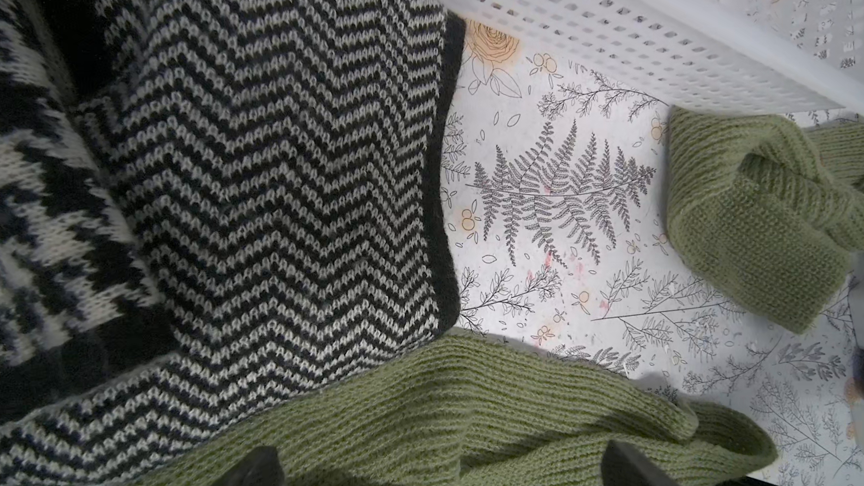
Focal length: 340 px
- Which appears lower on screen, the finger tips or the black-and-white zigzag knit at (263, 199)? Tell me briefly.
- In the image, the finger tips appear lower than the black-and-white zigzag knit at (263, 199).
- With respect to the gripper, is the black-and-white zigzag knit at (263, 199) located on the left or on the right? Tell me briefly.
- To center on the black-and-white zigzag knit at (263, 199), the arm must translate left.
